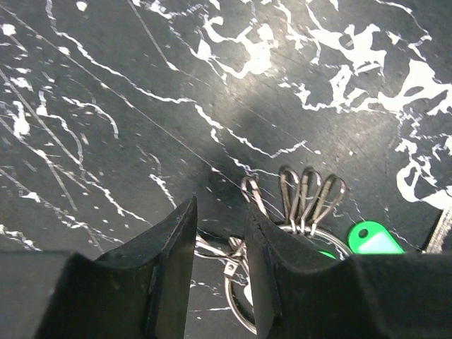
- Which lateral direction increases the gripper's distance from the green tag near (369, 238)?
- Left.
- Would the silver key near (435, 244) come within reach after the fingertips travel 200 millimeters straight toward it? Write 1 for yes and 0 for no.
- 1
